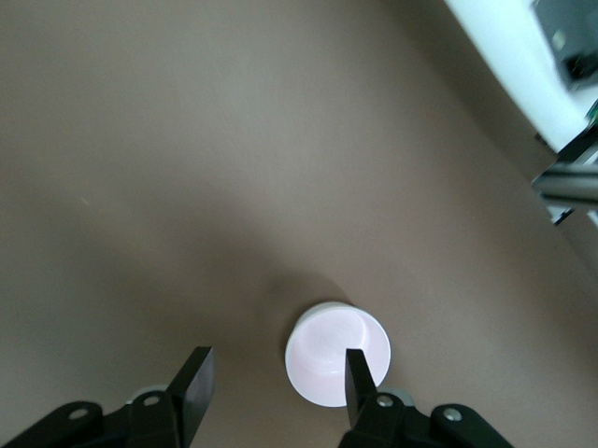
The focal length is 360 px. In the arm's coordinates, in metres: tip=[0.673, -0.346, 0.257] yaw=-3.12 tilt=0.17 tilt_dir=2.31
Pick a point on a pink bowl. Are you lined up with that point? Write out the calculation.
Pink bowl: at (336, 353)
Where the gripper would land: (268, 234)
Offset right in the image ≈ 0.078 m
Offset up in the image ≈ -0.147 m
Image right, in the arm's axes = (cos(yaw), sin(yaw)) = (cos(-3.12), sin(-3.12)) = (-1.000, -0.022)
Image up, in the arm's axes = (-sin(yaw), cos(yaw)) = (0.022, -1.000)
Move = offset right × image right + offset up × image up = 0.078 × (-1.000, -0.022) + (-0.147) × (0.022, -1.000) = (-0.081, 0.145) m
Target = tip + move = (0.673, -0.346) + (-0.081, 0.145) = (0.592, -0.201) m
Length of the move = √((-0.081)² + 0.145²) = 0.166 m
Lined up (within 0.02 m)? 0.166 ≥ 0.02, so no
